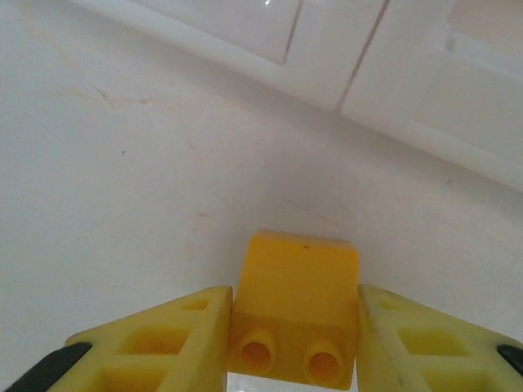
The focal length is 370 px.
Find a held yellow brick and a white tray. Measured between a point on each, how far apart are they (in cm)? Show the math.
Held yellow brick: pixel (299, 280), depth ≈ 9.6 cm
White tray: pixel (272, 5), depth ≈ 7.8 cm
Offset across the image ≈ 6.4 cm
Depth offset = 9.6 - 7.8 = 1.8 cm
Total distance = sqrt(offset across the image^2 + depth offset^2) = sqrt(6.4^2 + 1.8^2) = 6.6 cm
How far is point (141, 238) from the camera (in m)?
0.120
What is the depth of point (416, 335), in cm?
7.1
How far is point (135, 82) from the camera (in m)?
0.121
